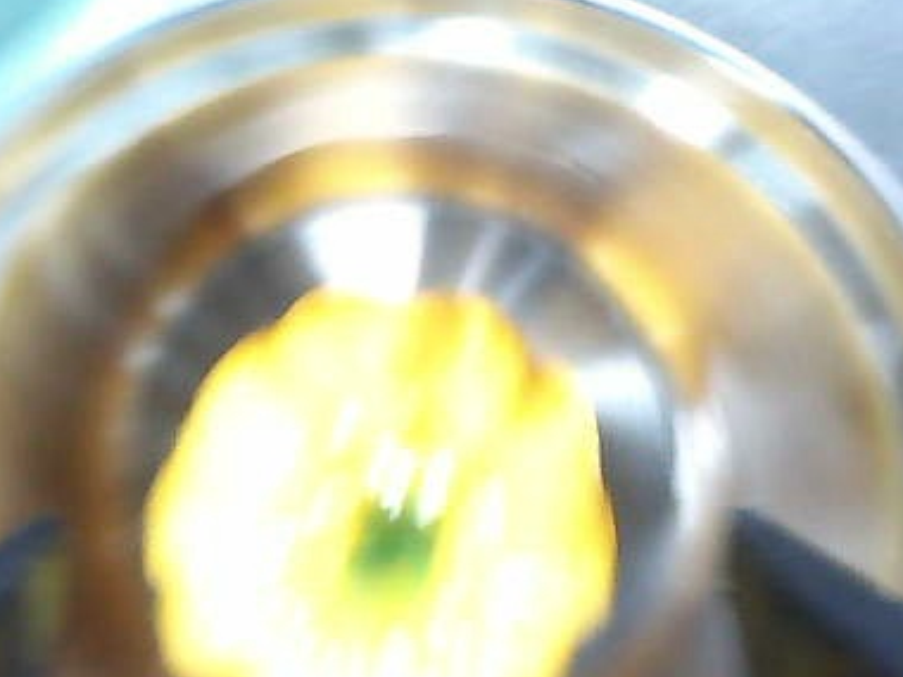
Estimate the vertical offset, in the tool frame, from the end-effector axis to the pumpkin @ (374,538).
Down by 2.4 cm
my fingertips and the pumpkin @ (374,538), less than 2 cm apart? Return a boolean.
False
